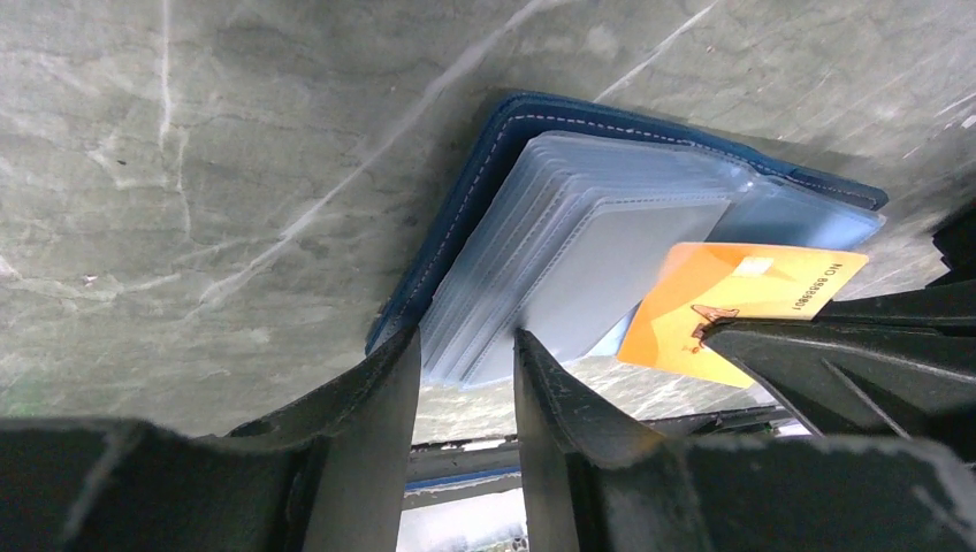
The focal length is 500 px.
required lateral move for the orange-gold card located at (723, 281) - right
the orange-gold card located at (723, 281) depth - 15.5cm
